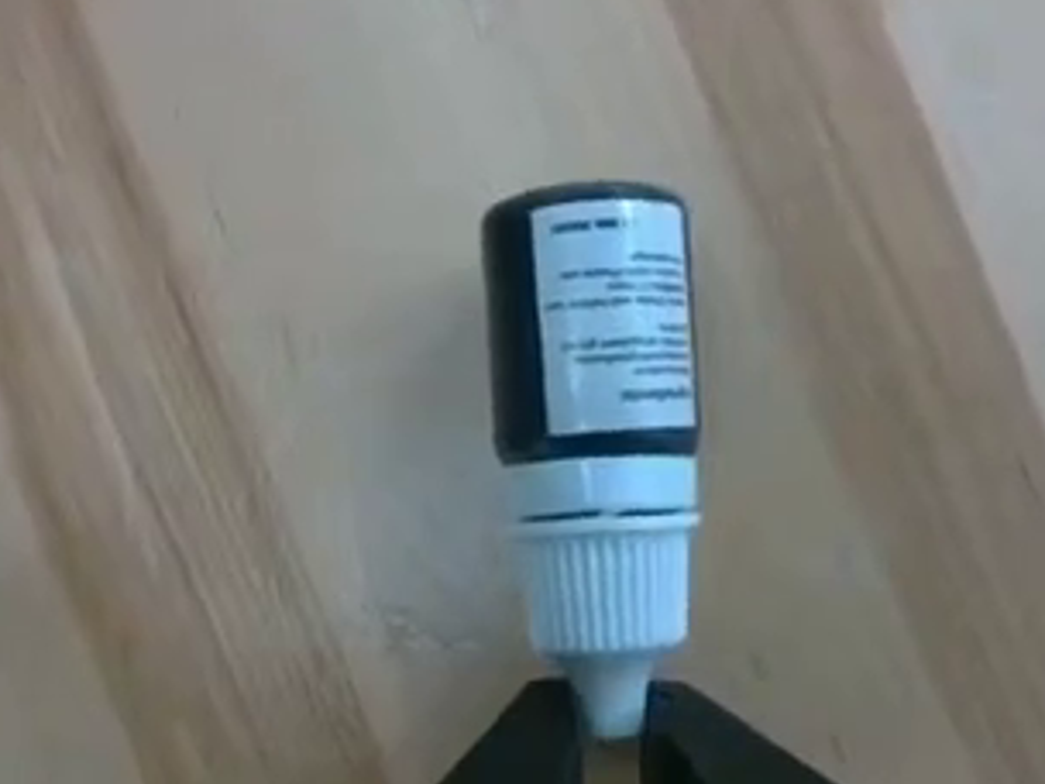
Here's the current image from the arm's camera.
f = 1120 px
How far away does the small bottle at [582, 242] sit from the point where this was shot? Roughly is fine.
The camera is 9 cm from the small bottle at [582, 242].
